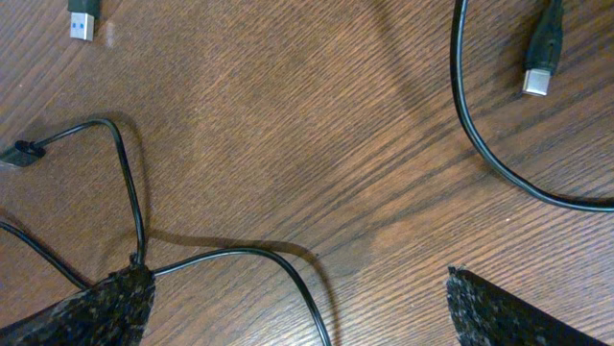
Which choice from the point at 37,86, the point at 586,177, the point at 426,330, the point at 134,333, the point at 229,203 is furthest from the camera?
the point at 37,86

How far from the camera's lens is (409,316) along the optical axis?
0.433 feet

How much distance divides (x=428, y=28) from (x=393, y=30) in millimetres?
13

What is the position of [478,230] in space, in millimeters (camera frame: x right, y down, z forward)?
(67, 22, 121)

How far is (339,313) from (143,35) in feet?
0.547

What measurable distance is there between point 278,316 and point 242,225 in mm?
47

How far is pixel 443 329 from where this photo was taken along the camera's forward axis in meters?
0.128

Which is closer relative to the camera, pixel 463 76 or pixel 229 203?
pixel 463 76

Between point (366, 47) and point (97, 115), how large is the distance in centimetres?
14.9

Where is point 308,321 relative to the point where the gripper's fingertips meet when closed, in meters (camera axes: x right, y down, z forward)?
(0.001, 0.035, 0.050)

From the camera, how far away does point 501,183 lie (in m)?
0.117

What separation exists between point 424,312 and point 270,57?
0.422 ft

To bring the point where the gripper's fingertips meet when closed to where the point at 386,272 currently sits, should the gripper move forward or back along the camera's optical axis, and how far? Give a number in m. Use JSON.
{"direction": "forward", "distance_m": 0.038}

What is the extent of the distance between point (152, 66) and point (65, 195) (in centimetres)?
9.7

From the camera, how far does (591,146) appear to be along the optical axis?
0.108m

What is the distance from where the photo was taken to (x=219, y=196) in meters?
0.153

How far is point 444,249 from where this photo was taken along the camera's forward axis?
0.125 m

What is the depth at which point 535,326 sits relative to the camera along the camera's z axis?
0.065 metres

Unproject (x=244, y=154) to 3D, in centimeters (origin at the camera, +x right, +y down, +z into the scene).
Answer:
(-3.0, -0.9, 14.7)

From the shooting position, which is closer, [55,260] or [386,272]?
[386,272]

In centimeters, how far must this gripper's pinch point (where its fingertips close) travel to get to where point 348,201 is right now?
4.9

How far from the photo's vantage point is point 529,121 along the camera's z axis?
11.2cm

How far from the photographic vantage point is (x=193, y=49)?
15.0cm

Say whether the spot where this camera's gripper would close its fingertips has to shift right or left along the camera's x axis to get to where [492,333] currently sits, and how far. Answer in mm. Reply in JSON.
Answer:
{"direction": "right", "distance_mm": 49}

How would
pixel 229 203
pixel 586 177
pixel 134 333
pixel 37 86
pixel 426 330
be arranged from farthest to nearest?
pixel 37 86 → pixel 229 203 → pixel 426 330 → pixel 586 177 → pixel 134 333

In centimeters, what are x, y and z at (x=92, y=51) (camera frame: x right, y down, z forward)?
(-11.7, -6.6, 16.8)

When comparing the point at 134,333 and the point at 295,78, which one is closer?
the point at 134,333
